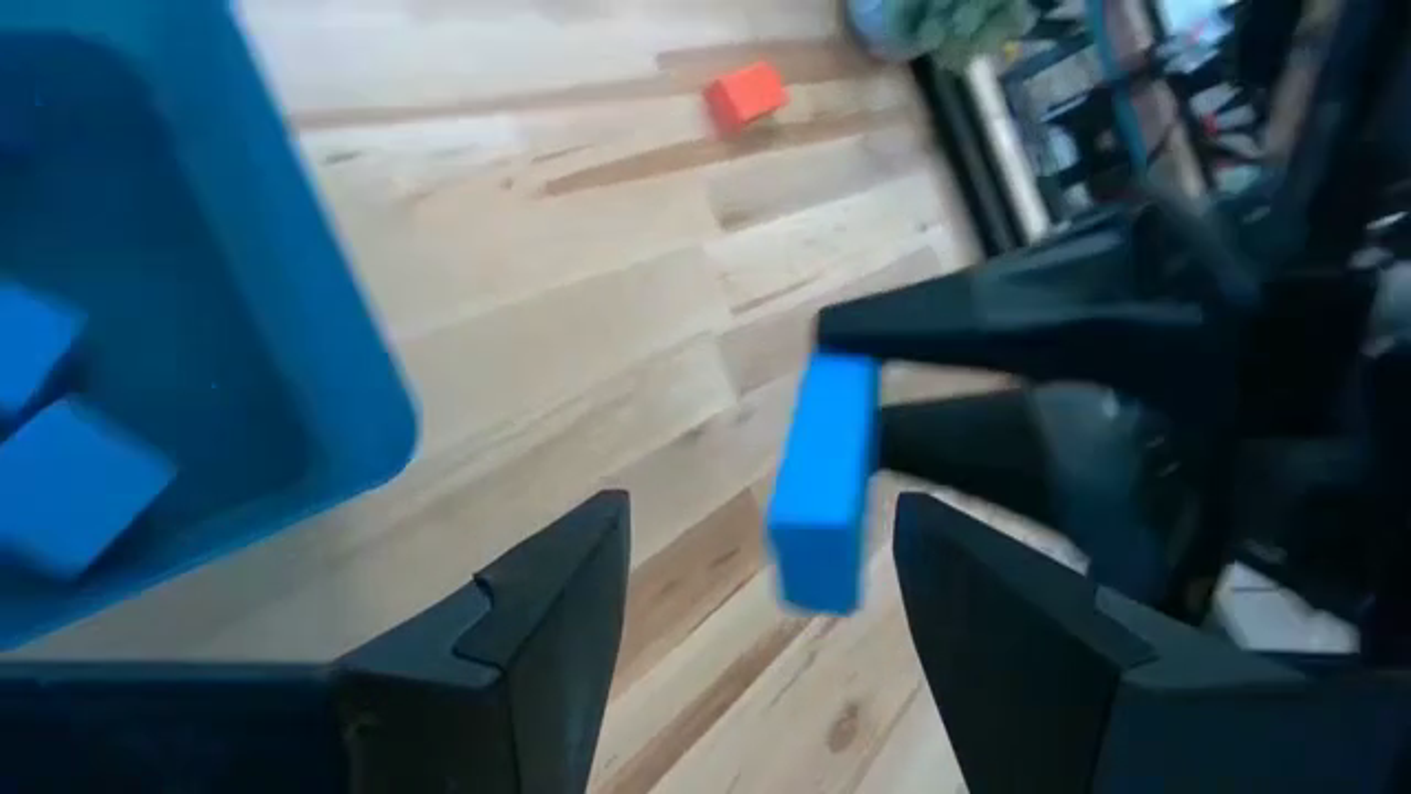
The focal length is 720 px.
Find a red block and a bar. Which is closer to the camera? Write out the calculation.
Red block: pixel (746, 93), depth: about 45.1 cm
Bar: pixel (823, 479), depth: about 14.0 cm
Depths: 14.0 < 45.1
Closer to the camera: bar
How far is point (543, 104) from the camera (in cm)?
36.0
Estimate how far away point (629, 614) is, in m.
0.33
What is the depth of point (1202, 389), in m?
0.15
